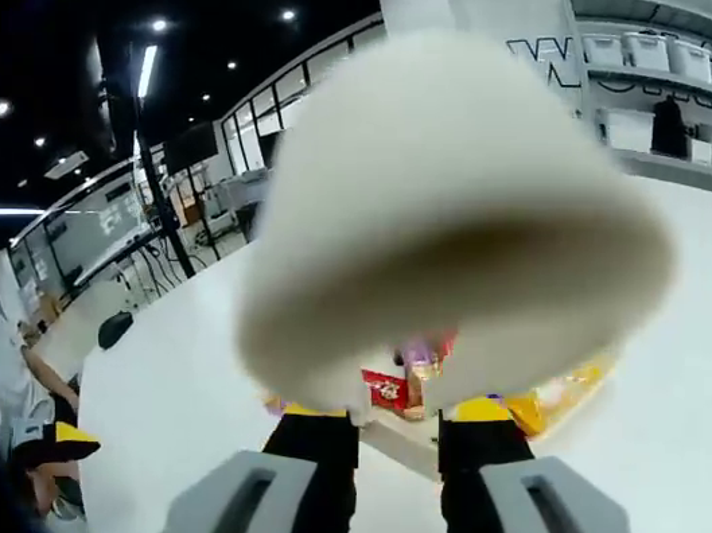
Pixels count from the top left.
Input: Could you figure out which of the spot at (x=555, y=74) and the spot at (x=229, y=339) is farther away?
Output: the spot at (x=555, y=74)
Input: How far into the scene is the spot at (x=206, y=330), counting from the camera?
Output: 13.6 inches
Input: How much deeper does the spot at (x=222, y=381) sit in the image than the spot at (x=369, y=479)?
Output: 4.4 inches
Input: Figure out whether the spot at (x=516, y=436) or the spot at (x=280, y=74) is nearer the camera.
Output: the spot at (x=516, y=436)
Input: What distance separates the spot at (x=222, y=381) from the spot at (x=206, y=330)?
Output: 4.7 inches
